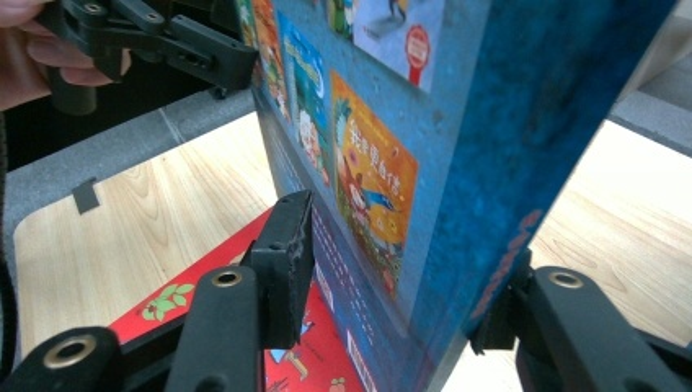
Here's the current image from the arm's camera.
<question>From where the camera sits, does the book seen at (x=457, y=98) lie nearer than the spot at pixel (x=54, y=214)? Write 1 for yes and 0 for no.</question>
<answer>1</answer>
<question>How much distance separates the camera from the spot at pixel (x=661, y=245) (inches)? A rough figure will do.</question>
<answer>The depth is 12 in.</answer>
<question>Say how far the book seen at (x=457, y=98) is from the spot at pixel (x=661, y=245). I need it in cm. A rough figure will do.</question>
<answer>Looks like 36 cm.</answer>
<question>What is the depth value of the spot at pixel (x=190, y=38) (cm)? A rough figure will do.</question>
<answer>16 cm or so.</answer>
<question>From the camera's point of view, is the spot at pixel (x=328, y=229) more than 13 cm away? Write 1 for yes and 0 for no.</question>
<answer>1</answer>
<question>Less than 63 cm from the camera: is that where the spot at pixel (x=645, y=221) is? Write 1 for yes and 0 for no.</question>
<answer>1</answer>
